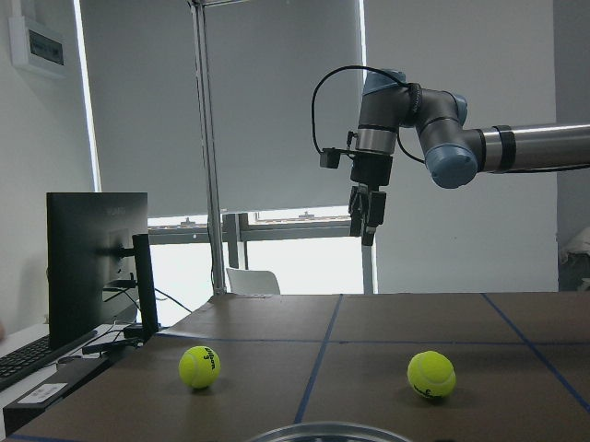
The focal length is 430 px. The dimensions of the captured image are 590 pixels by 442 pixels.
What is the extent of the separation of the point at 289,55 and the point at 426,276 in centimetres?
148.3

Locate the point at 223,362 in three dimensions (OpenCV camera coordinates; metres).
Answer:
(-0.137, 0.268, 0.820)

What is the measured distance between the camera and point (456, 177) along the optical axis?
0.694 m

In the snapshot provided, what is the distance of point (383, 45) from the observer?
2325 mm

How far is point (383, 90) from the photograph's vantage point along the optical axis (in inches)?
29.75

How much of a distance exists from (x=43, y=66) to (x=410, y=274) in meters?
2.274

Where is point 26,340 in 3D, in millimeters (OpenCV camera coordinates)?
(-852, 373, 1350)

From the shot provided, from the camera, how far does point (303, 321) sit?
1041 mm

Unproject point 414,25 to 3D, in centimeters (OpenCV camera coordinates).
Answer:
(63.8, -105.9, 228.8)

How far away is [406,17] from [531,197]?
1.168m

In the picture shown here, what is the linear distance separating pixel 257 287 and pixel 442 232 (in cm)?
106.3

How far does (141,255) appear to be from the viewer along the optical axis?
3.545 feet

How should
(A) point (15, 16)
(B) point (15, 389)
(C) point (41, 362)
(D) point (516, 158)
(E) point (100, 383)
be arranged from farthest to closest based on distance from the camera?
(A) point (15, 16) → (C) point (41, 362) → (B) point (15, 389) → (E) point (100, 383) → (D) point (516, 158)

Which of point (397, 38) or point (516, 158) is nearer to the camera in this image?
point (516, 158)

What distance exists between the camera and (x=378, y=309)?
1.104m

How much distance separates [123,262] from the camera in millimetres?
1141

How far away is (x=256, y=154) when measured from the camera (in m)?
2.569

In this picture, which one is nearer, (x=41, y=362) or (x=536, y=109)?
(x=41, y=362)

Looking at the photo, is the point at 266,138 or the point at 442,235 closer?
the point at 442,235

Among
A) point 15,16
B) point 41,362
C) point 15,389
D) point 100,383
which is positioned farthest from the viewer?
point 15,16

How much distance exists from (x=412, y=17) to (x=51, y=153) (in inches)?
82.93

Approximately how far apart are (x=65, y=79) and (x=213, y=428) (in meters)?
2.541

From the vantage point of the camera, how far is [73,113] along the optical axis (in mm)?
2563
